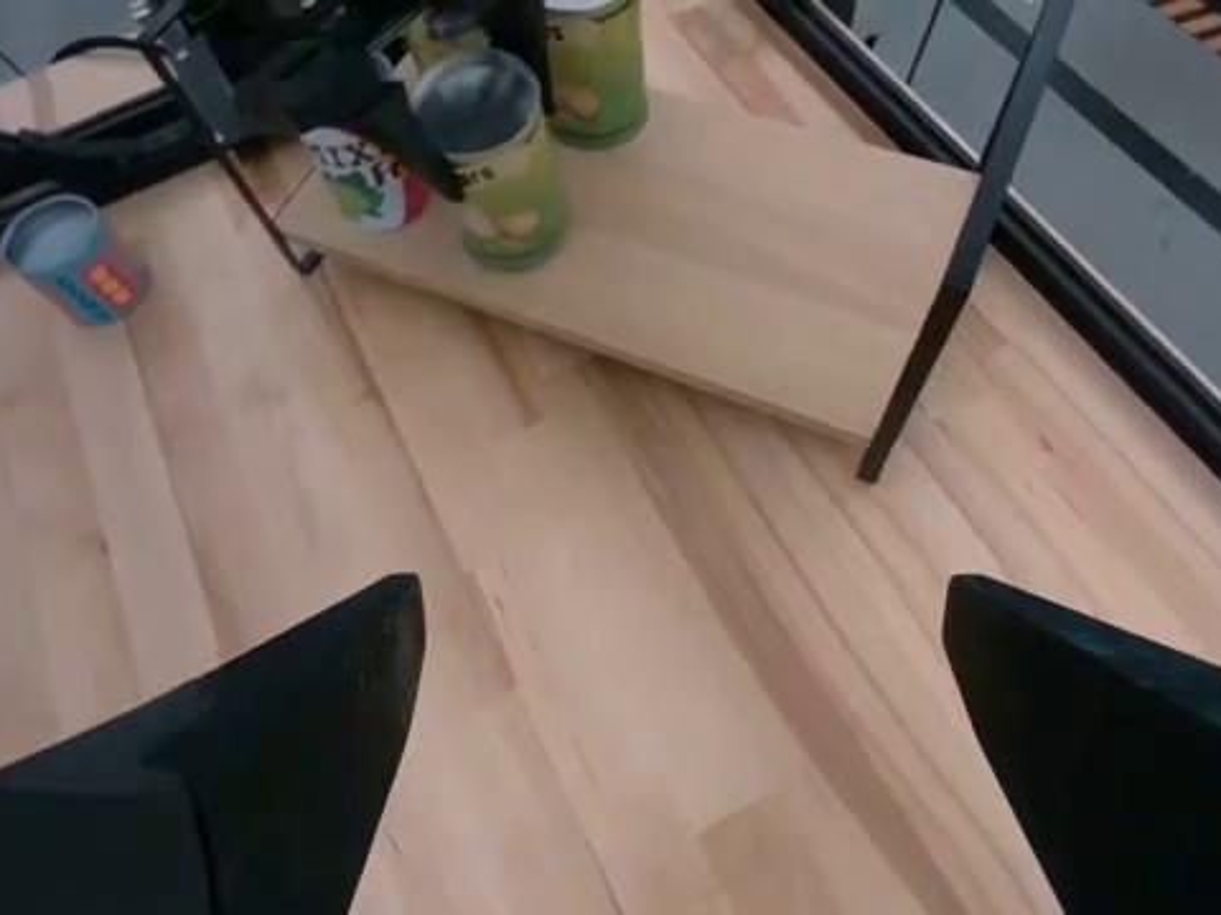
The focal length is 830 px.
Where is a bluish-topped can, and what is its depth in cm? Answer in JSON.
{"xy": [62, 252], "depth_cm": 52.7}
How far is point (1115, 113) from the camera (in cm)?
168.9
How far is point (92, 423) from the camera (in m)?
0.533
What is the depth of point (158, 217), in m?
0.607
